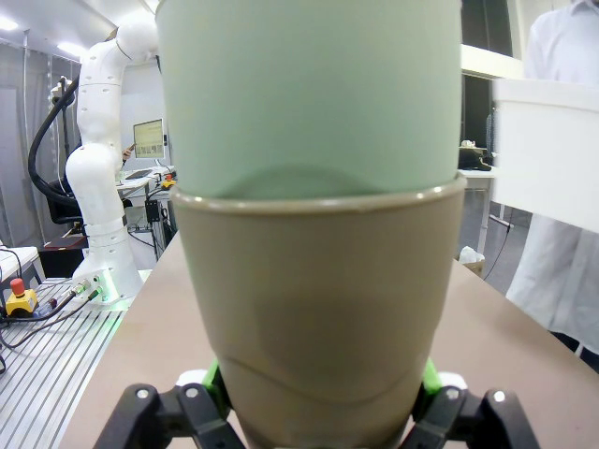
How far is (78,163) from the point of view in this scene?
2.094ft

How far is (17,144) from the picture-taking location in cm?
299.9

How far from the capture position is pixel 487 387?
29.8 centimetres

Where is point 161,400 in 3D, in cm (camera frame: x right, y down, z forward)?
(-4.1, 4.9, 8.6)

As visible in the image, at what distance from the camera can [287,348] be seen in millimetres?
71

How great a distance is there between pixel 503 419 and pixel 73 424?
37.4 cm

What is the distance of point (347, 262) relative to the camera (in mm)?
61

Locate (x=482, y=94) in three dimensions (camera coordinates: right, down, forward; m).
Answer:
(3.428, -2.620, 5.260)

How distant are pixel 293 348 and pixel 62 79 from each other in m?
2.65

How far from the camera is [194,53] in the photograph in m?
0.05

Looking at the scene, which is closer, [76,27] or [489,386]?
[489,386]

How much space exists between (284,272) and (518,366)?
0.40 m

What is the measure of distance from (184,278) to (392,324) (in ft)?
1.91

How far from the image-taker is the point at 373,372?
0.245 feet

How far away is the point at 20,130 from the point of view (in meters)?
3.01

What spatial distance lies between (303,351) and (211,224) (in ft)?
0.11

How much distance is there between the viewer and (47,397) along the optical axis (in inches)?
17.04

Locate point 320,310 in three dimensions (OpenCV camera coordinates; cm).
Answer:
(0.4, 1.5, 6.6)

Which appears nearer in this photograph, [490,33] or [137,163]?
[137,163]

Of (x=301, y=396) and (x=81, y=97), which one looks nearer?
(x=301, y=396)

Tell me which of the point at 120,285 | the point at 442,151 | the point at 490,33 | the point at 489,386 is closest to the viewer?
the point at 442,151

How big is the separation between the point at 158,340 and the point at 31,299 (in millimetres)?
581

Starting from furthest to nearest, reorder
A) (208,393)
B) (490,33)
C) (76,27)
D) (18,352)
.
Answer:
(490,33) → (76,27) → (18,352) → (208,393)
